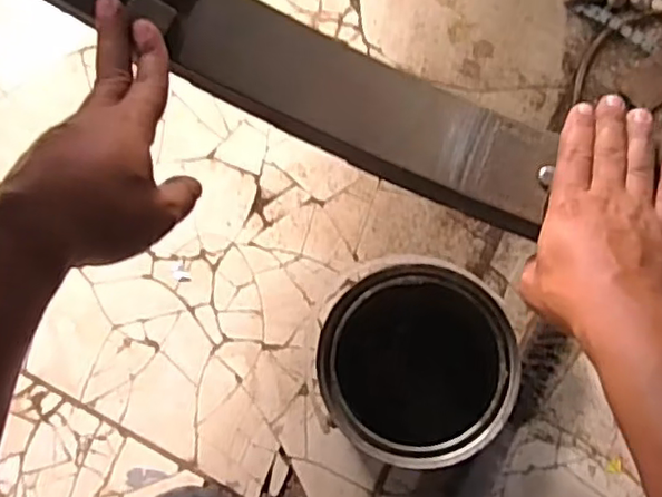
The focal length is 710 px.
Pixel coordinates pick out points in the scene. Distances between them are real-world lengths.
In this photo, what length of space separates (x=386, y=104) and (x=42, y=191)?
0.742 feet

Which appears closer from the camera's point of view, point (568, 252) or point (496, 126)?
point (568, 252)

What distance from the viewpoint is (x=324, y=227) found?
0.72 meters

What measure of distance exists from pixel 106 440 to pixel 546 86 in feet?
1.85

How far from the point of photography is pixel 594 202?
0.42 m

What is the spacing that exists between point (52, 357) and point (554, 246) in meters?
0.50

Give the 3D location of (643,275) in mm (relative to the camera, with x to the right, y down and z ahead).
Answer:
(171, 15, 385)

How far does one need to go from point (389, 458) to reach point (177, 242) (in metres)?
0.33

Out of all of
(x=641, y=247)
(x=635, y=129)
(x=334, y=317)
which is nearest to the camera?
(x=641, y=247)

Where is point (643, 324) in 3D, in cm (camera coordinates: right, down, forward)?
(15.9, 3.9, 35.8)

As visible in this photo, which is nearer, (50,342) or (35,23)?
(50,342)

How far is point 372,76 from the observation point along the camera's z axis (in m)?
0.46

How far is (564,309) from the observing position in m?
0.39

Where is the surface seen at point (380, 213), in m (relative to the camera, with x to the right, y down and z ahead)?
(0.050, -0.036, 0.720)

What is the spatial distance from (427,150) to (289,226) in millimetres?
289

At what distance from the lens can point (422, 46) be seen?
75.7cm

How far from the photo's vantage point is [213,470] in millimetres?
670

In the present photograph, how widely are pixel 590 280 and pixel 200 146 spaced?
0.48m

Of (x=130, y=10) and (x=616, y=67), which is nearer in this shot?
(x=130, y=10)

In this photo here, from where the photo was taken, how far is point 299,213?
727 millimetres

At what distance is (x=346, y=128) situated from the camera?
0.46 m

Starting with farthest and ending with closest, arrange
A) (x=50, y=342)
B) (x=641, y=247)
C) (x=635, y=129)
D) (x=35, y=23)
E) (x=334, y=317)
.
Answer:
(x=35, y=23) → (x=50, y=342) → (x=334, y=317) → (x=635, y=129) → (x=641, y=247)

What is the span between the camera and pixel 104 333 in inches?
27.77
